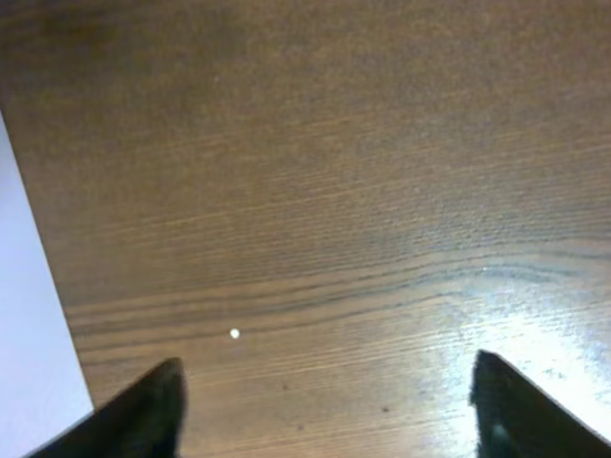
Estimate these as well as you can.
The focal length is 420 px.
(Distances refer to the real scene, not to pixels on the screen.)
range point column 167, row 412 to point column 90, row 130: 17 cm
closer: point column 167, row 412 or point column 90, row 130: point column 167, row 412
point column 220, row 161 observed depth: 21 cm
